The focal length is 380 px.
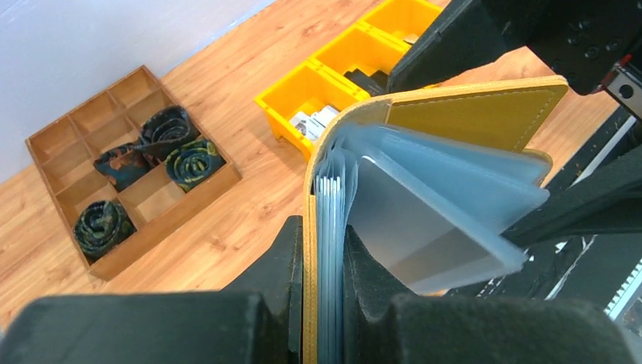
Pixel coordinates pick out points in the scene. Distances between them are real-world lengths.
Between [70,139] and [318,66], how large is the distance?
1.642ft

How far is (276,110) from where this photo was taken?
653mm

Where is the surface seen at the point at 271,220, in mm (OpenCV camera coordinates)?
(-77, 59, 589)

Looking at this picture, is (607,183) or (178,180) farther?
(178,180)

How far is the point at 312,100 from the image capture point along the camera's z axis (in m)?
0.690

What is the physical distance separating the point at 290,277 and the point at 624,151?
64.7cm

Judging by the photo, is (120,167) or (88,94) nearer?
(120,167)

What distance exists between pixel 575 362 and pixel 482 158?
9.2cm

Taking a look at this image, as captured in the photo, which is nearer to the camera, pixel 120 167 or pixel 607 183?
pixel 607 183

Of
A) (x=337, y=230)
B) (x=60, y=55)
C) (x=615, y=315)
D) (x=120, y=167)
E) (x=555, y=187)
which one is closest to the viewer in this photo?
(x=337, y=230)

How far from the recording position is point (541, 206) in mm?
114

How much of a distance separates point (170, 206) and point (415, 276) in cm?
50.6

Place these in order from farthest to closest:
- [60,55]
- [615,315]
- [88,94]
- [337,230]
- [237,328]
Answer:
1. [88,94]
2. [60,55]
3. [615,315]
4. [337,230]
5. [237,328]

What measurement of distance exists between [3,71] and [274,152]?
46.5 cm

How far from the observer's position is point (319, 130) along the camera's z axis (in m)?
0.642

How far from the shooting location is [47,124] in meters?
0.719

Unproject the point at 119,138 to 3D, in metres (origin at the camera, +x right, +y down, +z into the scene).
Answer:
(-0.385, -0.083, 0.723)

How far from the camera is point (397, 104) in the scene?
0.110 m

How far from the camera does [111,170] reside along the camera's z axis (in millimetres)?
600

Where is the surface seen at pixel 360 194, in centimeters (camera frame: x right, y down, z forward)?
(1.3, 0.4, 12.3)

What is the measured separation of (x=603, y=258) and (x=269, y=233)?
45.5 centimetres

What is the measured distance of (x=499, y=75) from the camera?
25.93 inches

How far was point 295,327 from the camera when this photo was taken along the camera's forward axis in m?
0.084
